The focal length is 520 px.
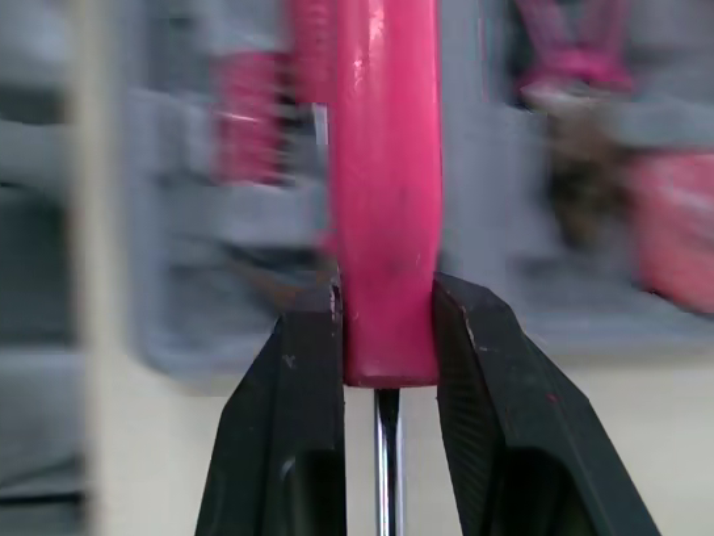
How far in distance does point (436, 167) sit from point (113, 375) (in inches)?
5.90

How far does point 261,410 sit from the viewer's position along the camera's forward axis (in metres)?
0.064

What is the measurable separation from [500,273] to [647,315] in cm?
5.9

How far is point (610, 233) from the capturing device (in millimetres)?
185

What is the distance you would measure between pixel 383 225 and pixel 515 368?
0.035 metres

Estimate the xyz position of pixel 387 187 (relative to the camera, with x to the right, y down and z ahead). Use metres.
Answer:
(0.005, -0.014, 0.090)

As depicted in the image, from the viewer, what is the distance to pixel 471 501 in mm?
68

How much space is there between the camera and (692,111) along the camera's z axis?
0.620 ft

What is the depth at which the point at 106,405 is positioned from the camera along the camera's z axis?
18.4cm

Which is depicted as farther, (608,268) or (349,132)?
(608,268)

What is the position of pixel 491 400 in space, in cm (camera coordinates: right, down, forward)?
(1.6, 1.6, 6.3)

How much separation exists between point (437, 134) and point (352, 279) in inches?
1.20

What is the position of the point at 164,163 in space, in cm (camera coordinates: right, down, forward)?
(-6.8, -3.7, 17.6)

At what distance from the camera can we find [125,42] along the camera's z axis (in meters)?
0.179

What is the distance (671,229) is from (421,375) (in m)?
0.137

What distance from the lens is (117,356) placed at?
0.183 metres

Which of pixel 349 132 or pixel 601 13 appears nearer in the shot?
pixel 349 132

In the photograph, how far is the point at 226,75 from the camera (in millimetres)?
177

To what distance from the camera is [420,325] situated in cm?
9.0

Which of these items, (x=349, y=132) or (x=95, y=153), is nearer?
(x=349, y=132)

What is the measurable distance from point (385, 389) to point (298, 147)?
11.1cm
